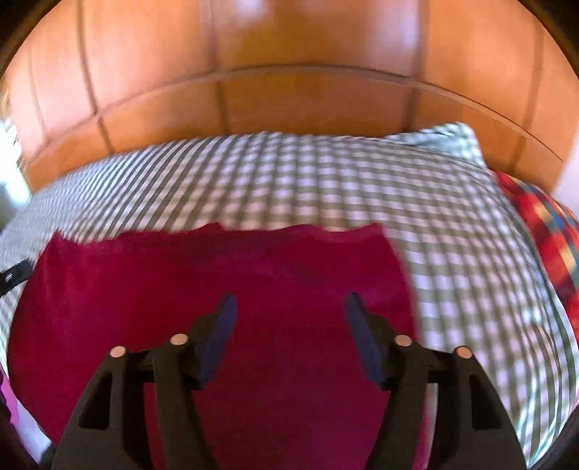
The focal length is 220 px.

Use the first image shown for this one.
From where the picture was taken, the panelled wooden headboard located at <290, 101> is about 39 cm away.
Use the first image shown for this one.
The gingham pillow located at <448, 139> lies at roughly 37 cm from the camera.
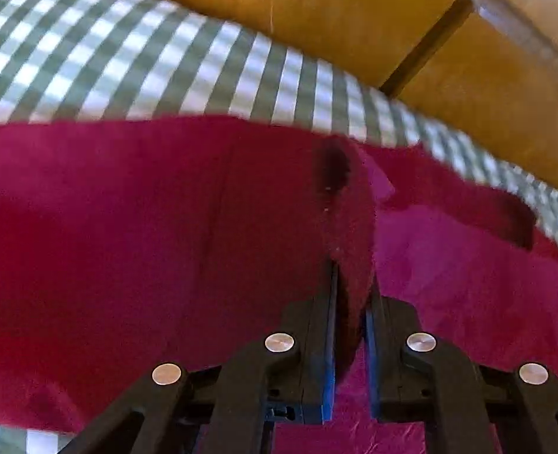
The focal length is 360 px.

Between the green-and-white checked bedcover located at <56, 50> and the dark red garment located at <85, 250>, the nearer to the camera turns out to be the dark red garment.
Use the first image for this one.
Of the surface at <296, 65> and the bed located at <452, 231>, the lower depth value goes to the bed located at <452, 231>.
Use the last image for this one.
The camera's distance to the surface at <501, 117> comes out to 40 cm.
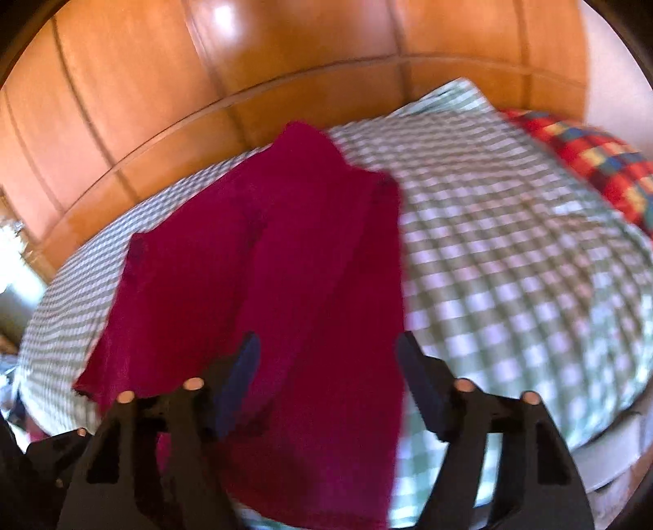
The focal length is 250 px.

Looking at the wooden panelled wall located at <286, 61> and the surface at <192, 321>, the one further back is the wooden panelled wall located at <286, 61>.
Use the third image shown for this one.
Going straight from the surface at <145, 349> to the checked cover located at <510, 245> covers 37 cm.
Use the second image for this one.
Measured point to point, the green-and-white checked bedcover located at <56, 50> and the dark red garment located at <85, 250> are 16 cm apart.
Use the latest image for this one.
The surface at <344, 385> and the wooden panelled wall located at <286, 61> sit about 59 cm from each other.
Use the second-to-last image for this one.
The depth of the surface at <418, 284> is 20 cm.
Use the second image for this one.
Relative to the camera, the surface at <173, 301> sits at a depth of 15 cm.
